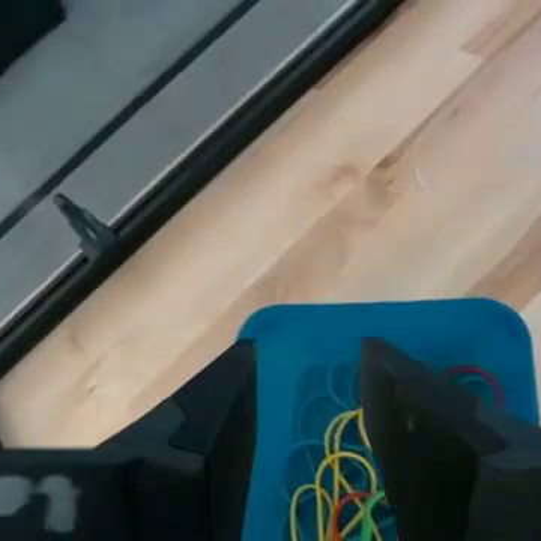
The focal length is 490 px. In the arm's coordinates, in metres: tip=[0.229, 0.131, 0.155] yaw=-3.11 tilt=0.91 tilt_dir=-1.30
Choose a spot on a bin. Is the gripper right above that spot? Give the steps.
Bin: at (490, 338)
Spot straight below the gripper: (383, 469)
Error right in the picture ≈ 0.059 m
Error up in the picture ≈ 0.048 m
Picture right, in the arm's axes = (cos(yaw), sin(yaw)) = (cos(-3.11), sin(-3.11)) = (-1.000, -0.032)
Picture up, in the arm's axes = (-sin(yaw), cos(yaw)) = (0.032, -1.000)
Move = error right × picture right + error up × picture up = 0.059 × (-1.000, -0.032) + 0.048 × (0.032, -1.000) = (-0.057, -0.050) m
Goal = tip + move = (0.229, 0.131) + (-0.057, -0.050) = (0.172, 0.081) m
Distance to move = √((-0.057)² + (-0.050)²) = 0.076 m
Lined up (within 0.02 m)? 0.076 ≥ 0.02, so no
